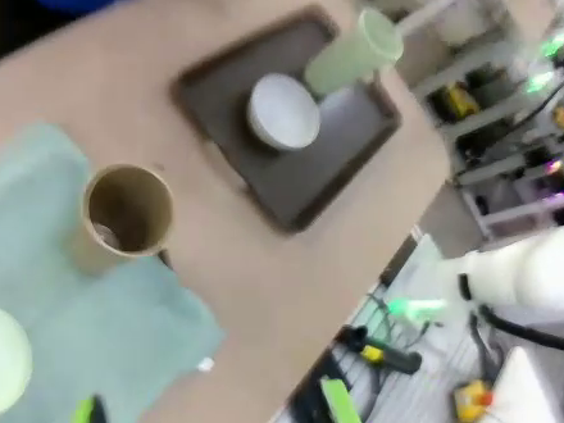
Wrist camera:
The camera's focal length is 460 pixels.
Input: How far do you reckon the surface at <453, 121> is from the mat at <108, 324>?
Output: About 2.252 m
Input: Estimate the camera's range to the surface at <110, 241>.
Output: About 0.529 m
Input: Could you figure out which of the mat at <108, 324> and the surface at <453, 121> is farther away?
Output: The surface at <453, 121>
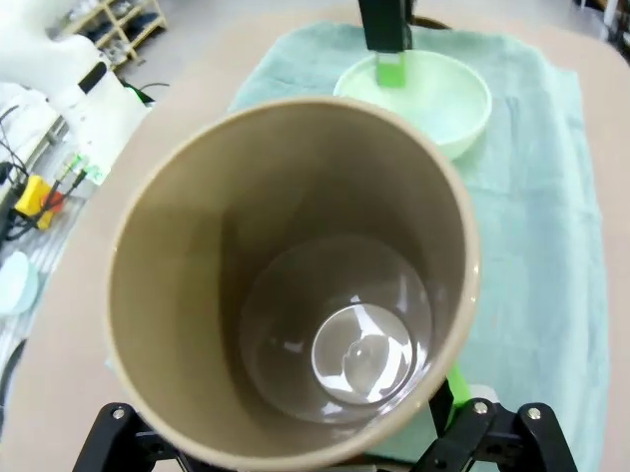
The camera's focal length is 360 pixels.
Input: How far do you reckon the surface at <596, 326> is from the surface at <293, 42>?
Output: About 0.402 m
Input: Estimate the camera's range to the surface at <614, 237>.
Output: About 0.213 m
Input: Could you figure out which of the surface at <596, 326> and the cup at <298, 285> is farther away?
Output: The surface at <596, 326>
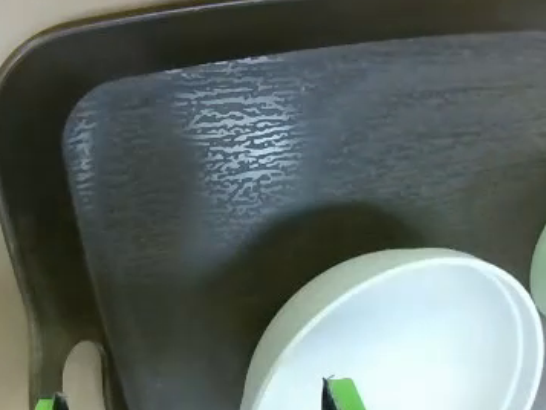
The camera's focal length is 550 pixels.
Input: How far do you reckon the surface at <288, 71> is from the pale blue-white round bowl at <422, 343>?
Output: About 0.112 m
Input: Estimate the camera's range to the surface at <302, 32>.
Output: About 0.176 m
